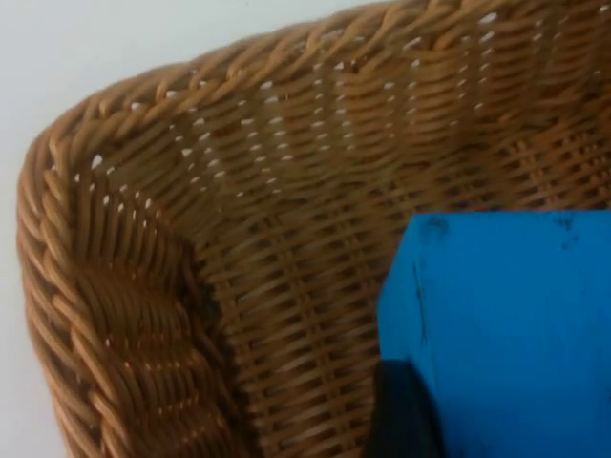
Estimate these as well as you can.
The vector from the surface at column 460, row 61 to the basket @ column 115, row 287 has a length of 12.2 centimeters.
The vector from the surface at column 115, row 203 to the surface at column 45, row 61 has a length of 10.1 centimeters.
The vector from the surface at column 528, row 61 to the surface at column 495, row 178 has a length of 4.1 centimeters.
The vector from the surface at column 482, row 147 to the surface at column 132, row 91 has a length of 12.4 centimeters.
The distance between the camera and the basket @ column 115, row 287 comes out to 15.8 centimeters.
